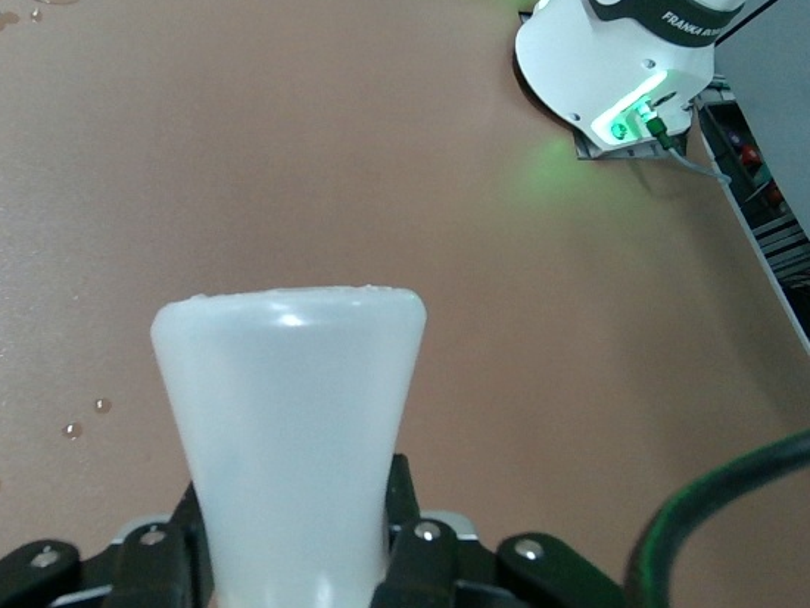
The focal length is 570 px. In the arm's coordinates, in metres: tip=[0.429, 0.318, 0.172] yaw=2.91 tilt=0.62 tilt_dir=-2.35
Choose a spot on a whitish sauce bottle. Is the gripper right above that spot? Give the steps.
Whitish sauce bottle: at (289, 436)
Where the gripper would land: (304, 481)
Offset right in the image ≈ -0.015 m
Offset up in the image ≈ 0.008 m
Image right, in the arm's axes = (cos(yaw), sin(yaw)) = (cos(2.91), sin(2.91)) = (-0.973, 0.230)
Image up, in the arm's axes = (-sin(yaw), cos(yaw)) = (-0.230, -0.973)
Move = offset right × image right + offset up × image up = -0.015 × (-0.973, 0.230) + 0.008 × (-0.230, -0.973) = (0.013, -0.011) m
New position = tip + move = (0.429, 0.318) + (0.013, -0.011) = (0.442, 0.307) m
Distance to move = √(0.013² + (-0.011)²) = 0.017 m
Lined up (within 0.02 m)? 0.017 < 0.02, so yes
